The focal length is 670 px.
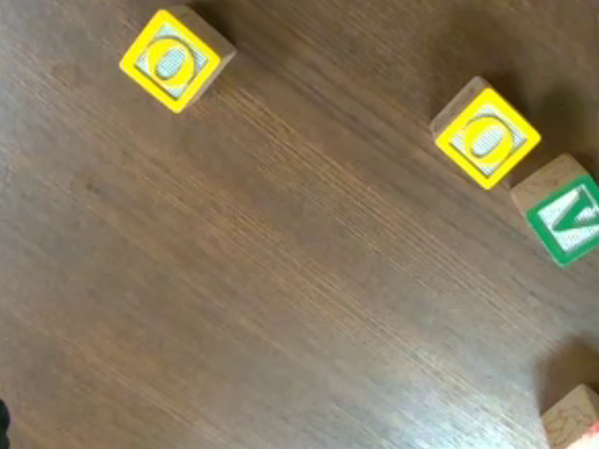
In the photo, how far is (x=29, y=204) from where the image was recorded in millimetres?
329

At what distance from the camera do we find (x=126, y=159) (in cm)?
31.3

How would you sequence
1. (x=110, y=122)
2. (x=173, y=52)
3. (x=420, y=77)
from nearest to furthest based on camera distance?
(x=173, y=52)
(x=420, y=77)
(x=110, y=122)

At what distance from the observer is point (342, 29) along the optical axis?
279 mm

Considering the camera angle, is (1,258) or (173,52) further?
(1,258)

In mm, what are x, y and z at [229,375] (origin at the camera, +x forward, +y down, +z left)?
(350, 77, 35)

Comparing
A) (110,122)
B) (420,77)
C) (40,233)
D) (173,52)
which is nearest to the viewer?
(173,52)

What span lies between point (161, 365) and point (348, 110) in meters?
0.17

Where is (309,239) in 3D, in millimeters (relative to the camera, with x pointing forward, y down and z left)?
(316, 7, -5)

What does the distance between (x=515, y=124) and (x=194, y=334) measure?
0.19 metres

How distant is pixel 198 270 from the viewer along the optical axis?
1.081 feet

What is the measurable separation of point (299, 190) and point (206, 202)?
0.145ft

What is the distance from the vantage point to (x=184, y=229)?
322mm

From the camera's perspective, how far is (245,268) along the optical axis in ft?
1.07

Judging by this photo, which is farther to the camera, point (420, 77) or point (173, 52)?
point (420, 77)

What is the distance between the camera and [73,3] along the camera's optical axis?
290 millimetres

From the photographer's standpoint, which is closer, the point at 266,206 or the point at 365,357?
the point at 266,206

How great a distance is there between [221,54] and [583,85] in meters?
0.15

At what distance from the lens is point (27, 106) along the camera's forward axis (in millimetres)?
310

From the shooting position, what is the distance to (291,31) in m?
0.28

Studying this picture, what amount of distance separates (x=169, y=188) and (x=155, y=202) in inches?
0.42

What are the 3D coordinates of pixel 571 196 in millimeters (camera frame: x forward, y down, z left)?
(260, -11, -108)

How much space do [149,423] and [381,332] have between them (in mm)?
137
